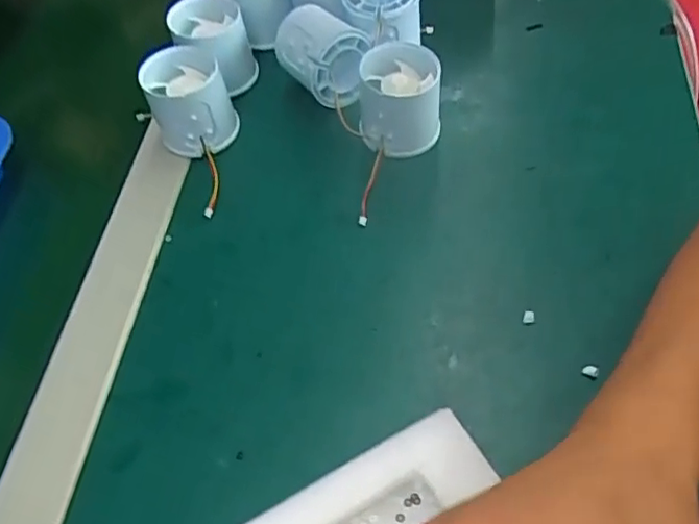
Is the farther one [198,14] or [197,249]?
[198,14]

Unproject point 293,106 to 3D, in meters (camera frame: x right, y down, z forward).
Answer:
(-0.040, -0.112, 0.475)

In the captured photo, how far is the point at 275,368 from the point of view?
0.359 m

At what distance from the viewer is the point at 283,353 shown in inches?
14.31

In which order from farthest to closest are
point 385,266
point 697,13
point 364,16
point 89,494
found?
point 697,13
point 364,16
point 385,266
point 89,494

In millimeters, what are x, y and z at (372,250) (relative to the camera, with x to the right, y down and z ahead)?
(15, -7, 398)

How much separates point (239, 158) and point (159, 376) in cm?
16.8

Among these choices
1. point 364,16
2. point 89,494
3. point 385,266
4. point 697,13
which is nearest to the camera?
point 89,494

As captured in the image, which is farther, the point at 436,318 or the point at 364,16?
the point at 364,16

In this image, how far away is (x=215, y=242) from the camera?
0.412 metres

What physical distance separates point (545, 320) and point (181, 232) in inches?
9.19

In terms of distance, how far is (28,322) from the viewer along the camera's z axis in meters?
1.372

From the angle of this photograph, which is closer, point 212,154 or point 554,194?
point 554,194

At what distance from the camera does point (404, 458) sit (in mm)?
285

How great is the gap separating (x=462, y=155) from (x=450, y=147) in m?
0.011

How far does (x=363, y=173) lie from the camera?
1.444 ft

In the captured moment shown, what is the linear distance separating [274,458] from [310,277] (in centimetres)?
11.2

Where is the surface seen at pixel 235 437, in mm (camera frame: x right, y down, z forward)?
(-60, 92, 337)

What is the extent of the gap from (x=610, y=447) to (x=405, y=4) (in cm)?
35.0

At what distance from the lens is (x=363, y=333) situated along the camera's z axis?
0.363 metres

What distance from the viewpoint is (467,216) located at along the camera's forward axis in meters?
0.404

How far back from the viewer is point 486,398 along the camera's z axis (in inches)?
12.93

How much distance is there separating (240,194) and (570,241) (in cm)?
21.6
